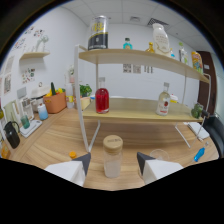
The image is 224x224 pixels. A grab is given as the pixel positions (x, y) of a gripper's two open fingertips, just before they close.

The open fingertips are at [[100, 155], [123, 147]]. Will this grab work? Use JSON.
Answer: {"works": true}

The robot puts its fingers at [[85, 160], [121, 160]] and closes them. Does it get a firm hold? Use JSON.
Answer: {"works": false, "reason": "slips"}

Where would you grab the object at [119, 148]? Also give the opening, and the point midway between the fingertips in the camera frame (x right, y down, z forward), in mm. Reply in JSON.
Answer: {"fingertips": [[98, 151], [127, 151]], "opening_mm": 61, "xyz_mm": [2, 83, 173]}

